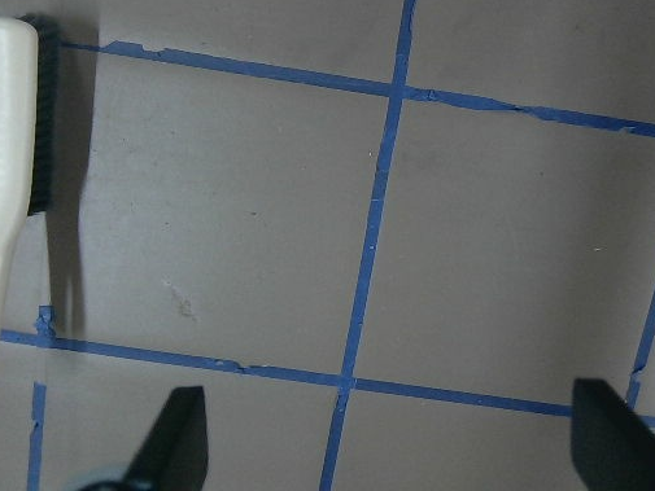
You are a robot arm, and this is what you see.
To aim at the brush handle at (7, 40), where should the TCP go, across and up or down? Answer in a sentence. Answer: I'd say 23.0 centimetres left and 12.2 centimetres up.
Question for the scene: gripper goes 10 centimetres ahead in its facing direction — is the brush handle at (7, 40) still beyond it? Reply YES or NO. Answer: YES
